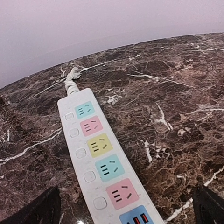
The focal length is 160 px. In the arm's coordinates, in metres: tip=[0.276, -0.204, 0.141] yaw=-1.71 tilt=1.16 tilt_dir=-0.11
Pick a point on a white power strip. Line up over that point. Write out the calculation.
White power strip: pixel (96, 158)
Going straight down, the gripper lands at: (134, 213)
Gap right in the image ≈ -0.054 m
Gap up in the image ≈ 0.079 m
Image right, in the arm's axes = (cos(yaw), sin(yaw)) = (cos(-1.71), sin(-1.71)) = (-0.139, -0.990)
Image up, in the arm's axes = (-sin(yaw), cos(yaw)) = (0.990, -0.139)
Move = gap right · image right + gap up · image up = -0.054 · (-0.139, -0.990) + 0.079 · (0.990, -0.139) = (0.086, 0.042) m
New position = tip + move = (0.276, -0.204) + (0.086, 0.042) = (0.362, -0.162) m
Length of the move = √(0.086² + 0.042²) = 0.096 m
Lined up before moving (within 0.02 m)? 0.096 ≥ 0.02, so no
